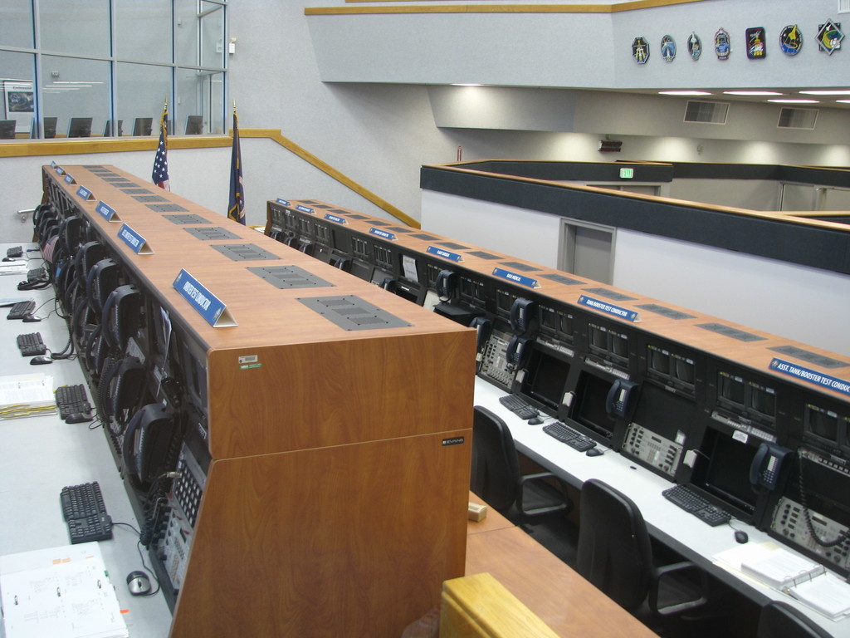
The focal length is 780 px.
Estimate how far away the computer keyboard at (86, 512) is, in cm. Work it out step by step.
Opposite edges: (80, 484), (92, 542)
Actual size across the line of sight ~ 18.1 cm
Size in pixels = sqrt((92 - 80)**2 + (542 - 484)**2) = 59 px
Depth = focal length * actual size / size in pixels = 780 * 18.1 / 59 = 239.3 cm
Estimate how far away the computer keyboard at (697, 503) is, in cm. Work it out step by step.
Opposite edges: (668, 488), (726, 524)
Actual size across the line of sight ~ 29.6 cm
Size in pixels = sqrt((726 - 668)**2 + (524 - 488)**2) = 68 px
Depth = focal length * actual size / size in pixels = 780 * 29.6 / 68 = 339.5 cm
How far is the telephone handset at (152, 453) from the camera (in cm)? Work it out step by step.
Opposite edges: (159, 403), (137, 490)
Actual size across the line of sight ~ 24.5 cm
Size in pixels = sqrt((159 - 137)**2 + (490 - 403)**2) = 90 px
Depth = focal length * actual size / size in pixels = 780 * 24.5 / 90 = 212.3 cm
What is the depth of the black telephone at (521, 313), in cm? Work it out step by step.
Opposite edges: (523, 297), (523, 334)
Actual size across the line of sight ~ 21.8 cm
Size in pixels = 334 - 297 = 37 px
Depth = focal length * actual size / size in pixels = 780 * 21.8 / 37 = 459.6 cm
